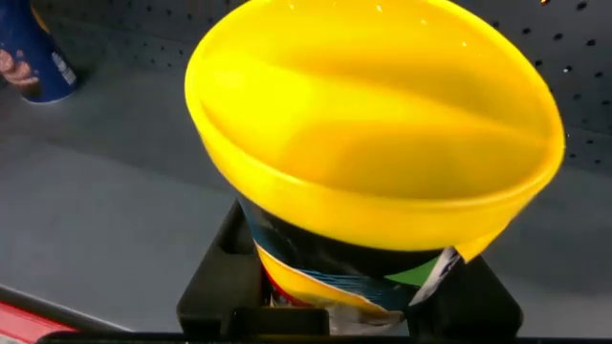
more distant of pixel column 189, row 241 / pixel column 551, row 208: pixel column 551, row 208
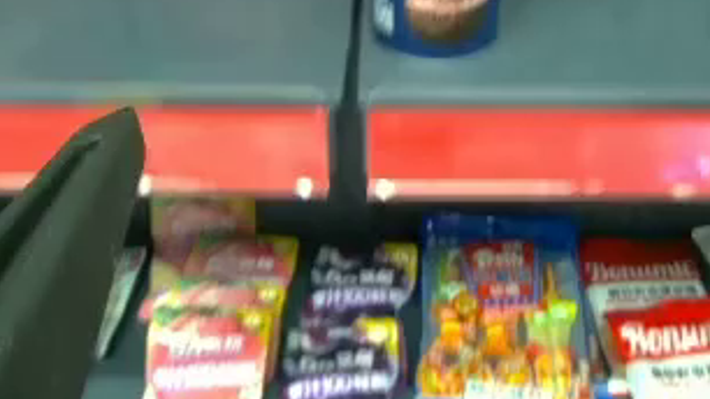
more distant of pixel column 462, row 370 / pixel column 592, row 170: pixel column 462, row 370
